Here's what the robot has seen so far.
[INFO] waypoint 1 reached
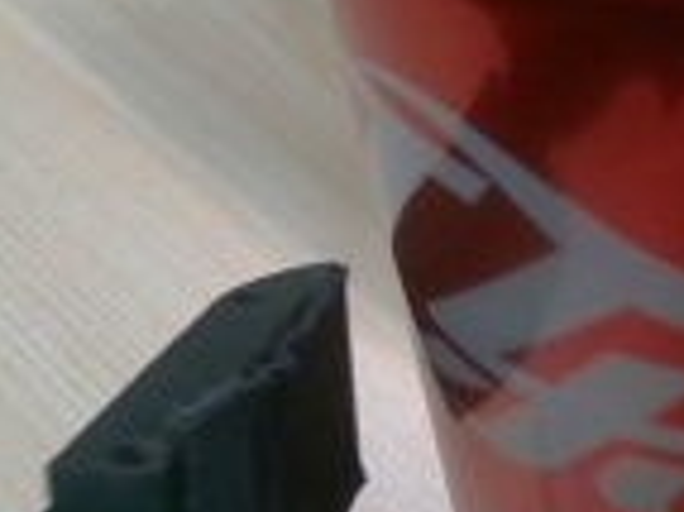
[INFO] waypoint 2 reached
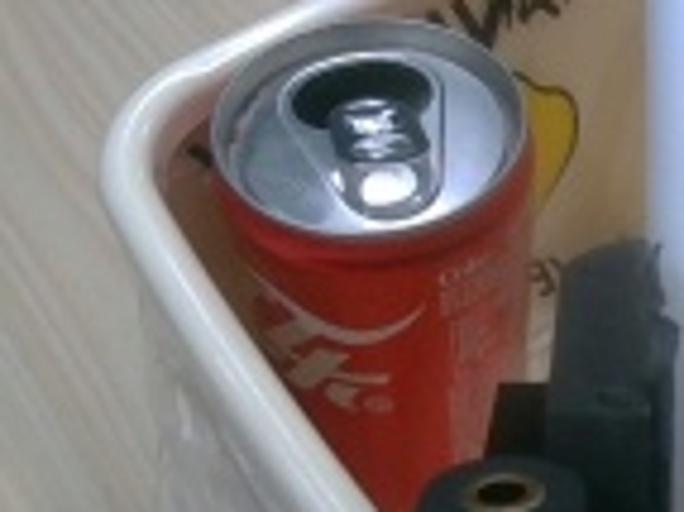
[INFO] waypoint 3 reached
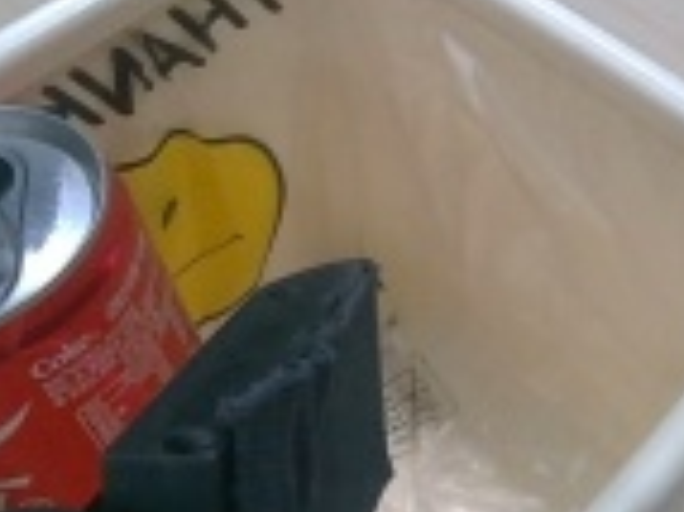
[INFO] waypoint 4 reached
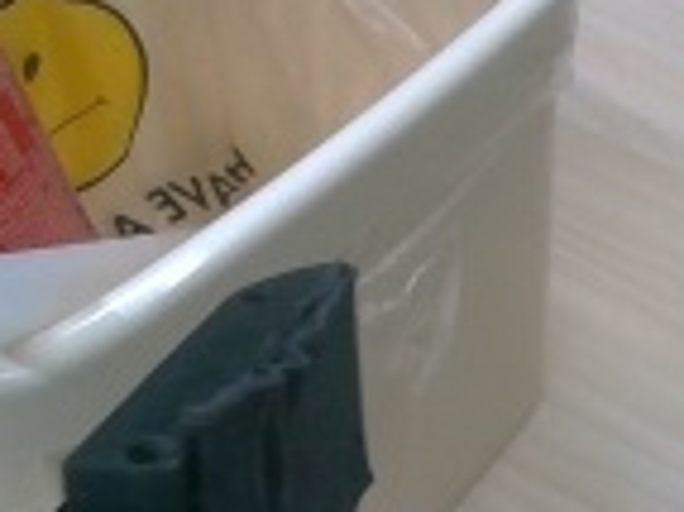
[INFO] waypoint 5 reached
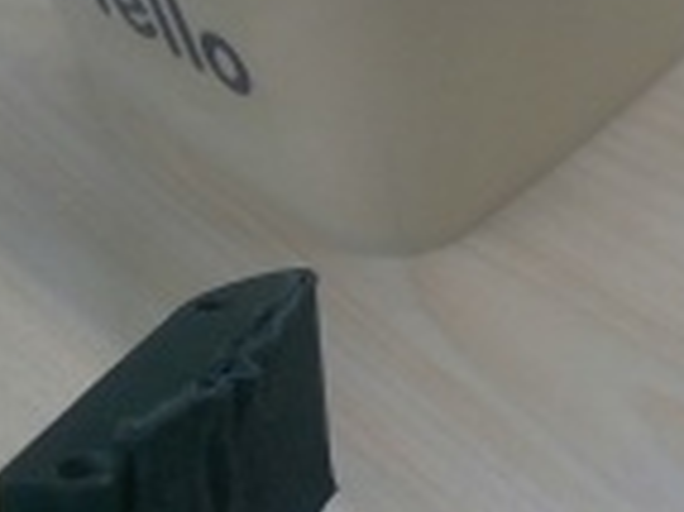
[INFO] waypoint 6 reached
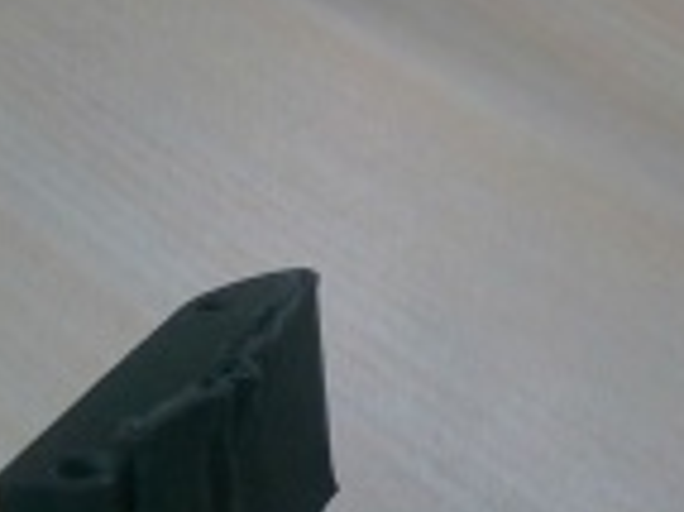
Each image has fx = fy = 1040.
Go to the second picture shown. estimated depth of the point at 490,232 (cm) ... 17.7
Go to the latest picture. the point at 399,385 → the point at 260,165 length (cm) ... 4.4
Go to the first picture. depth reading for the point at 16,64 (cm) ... 27.8
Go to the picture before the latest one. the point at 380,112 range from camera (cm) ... 21.6
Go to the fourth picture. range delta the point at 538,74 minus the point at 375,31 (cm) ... -7.7
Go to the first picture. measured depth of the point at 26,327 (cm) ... 22.2
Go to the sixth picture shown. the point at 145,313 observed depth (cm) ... 15.2
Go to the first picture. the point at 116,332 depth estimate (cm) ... 21.7
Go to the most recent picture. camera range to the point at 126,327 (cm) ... 15.2
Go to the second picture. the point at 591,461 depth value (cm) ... 7.5
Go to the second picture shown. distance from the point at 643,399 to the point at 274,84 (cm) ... 13.2
